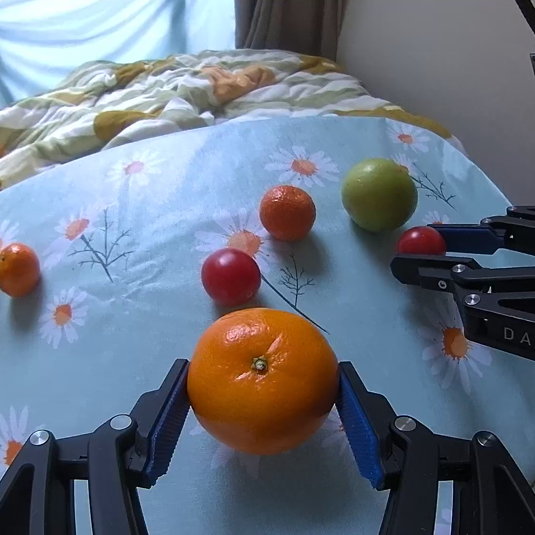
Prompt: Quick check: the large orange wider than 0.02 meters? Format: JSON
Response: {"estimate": true}

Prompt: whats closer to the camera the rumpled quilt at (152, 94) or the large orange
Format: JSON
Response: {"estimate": "large orange"}

